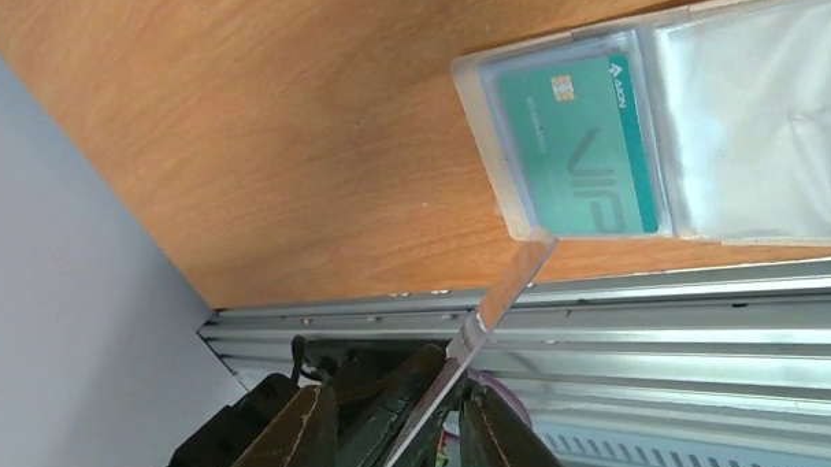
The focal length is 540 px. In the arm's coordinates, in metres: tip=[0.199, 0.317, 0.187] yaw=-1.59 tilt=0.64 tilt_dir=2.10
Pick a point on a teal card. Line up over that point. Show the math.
Teal card: pixel (579, 145)
Where the gripper would land: (643, 43)
Error right in the picture ≈ -0.012 m
Error up in the picture ≈ -0.049 m
Picture right, in the arm's axes = (cos(yaw), sin(yaw)) = (cos(-1.59), sin(-1.59)) = (-0.019, -1.000)
Picture up, in the arm's axes = (-sin(yaw), cos(yaw)) = (1.000, -0.019)
Move = error right * picture right + error up * picture up = -0.012 * (-0.019, -1.000) + (-0.049) * (1.000, -0.019) = (-0.049, 0.013) m
Target = tip + move = (0.199, 0.317) + (-0.049, 0.013) = (0.150, 0.330) m
Length of the move = sqrt((-0.049)^2 + 0.013^2) = 0.051 m
Lined up before moving (within 0.02 m)? 0.051 >= 0.02, so no
